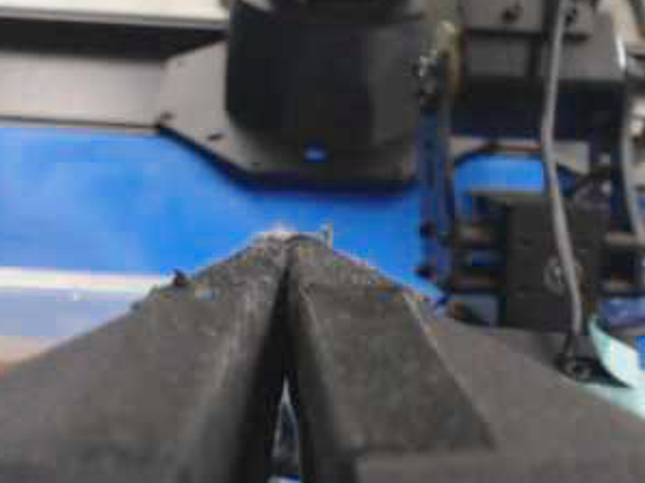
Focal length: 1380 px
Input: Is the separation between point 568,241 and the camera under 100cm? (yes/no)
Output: yes
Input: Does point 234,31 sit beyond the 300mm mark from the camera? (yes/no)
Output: yes
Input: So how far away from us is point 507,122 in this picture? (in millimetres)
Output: 481mm
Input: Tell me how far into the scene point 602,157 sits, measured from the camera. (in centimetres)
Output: 49.2cm
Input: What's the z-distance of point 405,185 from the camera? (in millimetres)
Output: 697mm
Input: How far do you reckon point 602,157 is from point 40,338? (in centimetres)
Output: 21.0cm
